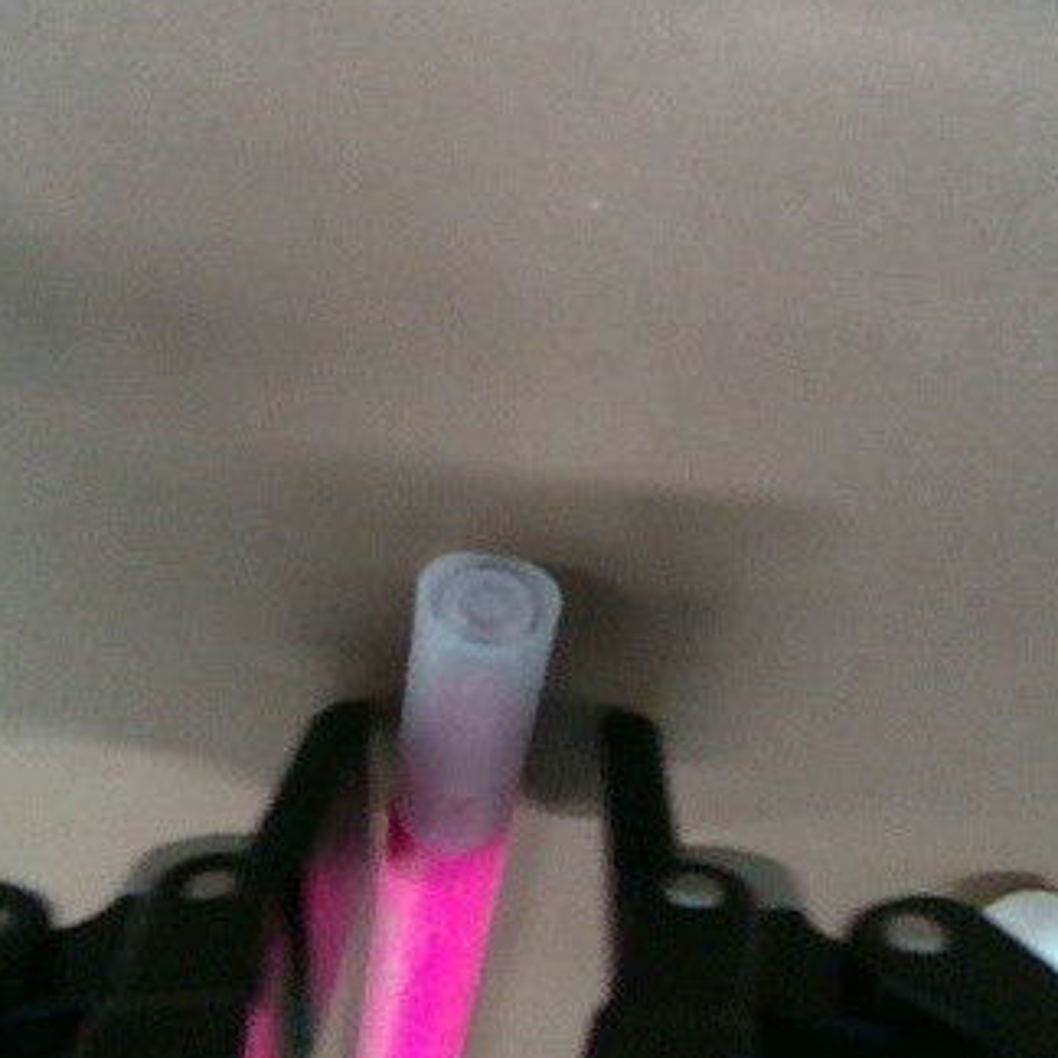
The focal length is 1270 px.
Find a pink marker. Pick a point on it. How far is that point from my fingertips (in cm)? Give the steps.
Where the fingertips would meet: at (474, 842), depth ~ 16.4 cm
Pink marker: at (484, 609), depth ~ 13.6 cm
Ahead = object depth - fingertip depth = 13.6 - 16.4 = -2.8 cm
Right of the fingertips ~ 0.3 cm
Down from the fingertips ~ -3.6 cm
Total distance = sqrt(ahead**2 + right**2 + down**2) = sqrt((-2.8)**2 + 0.3**2 + (-3.6)**2) = 4.6 cm
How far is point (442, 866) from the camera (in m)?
0.155
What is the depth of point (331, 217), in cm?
11.7
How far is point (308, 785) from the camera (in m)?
0.142
